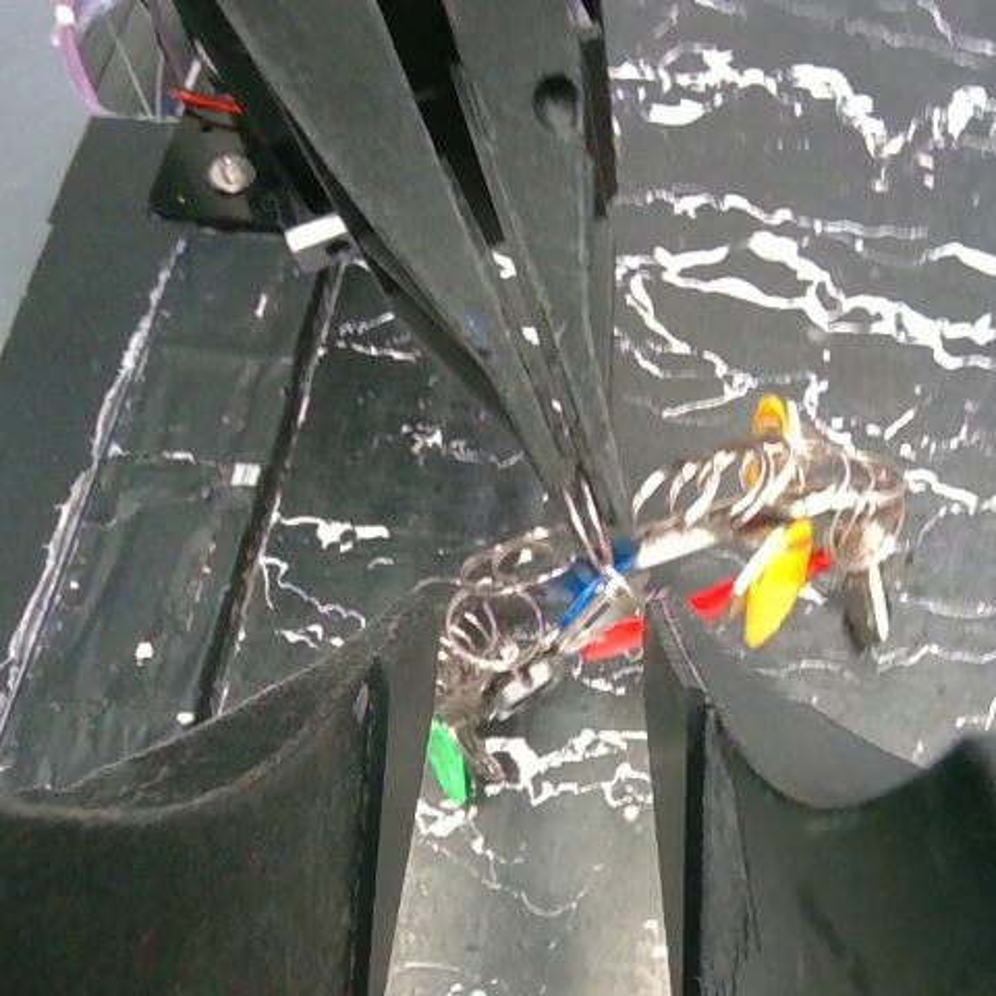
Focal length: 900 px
Q1. Ranking the objects by how close they appear to the image's bottom edge, closest first, does the green tag at 449,766 rank above the yellow tag at 779,582?
A1. Yes.

Q2. Is the yellow tag at 779,582's pixel column index in the image higher than the green tag at 449,766's?
A2. Yes.

Q3. Assuming identical actual sizes, which would cover more pixels: the green tag at 449,766 or the yellow tag at 779,582?
A3. The yellow tag.

Q4. From the camera's view, which of left or right makes the statement 'the yellow tag at 779,582 lies to the ___ of the green tag at 449,766' true?
A4. Right.

Q5. If the yellow tag at 779,582 and the green tag at 449,766 swapped places, would the yellow tag at 779,582 look smaller to the camera afterward?
A5. Yes.

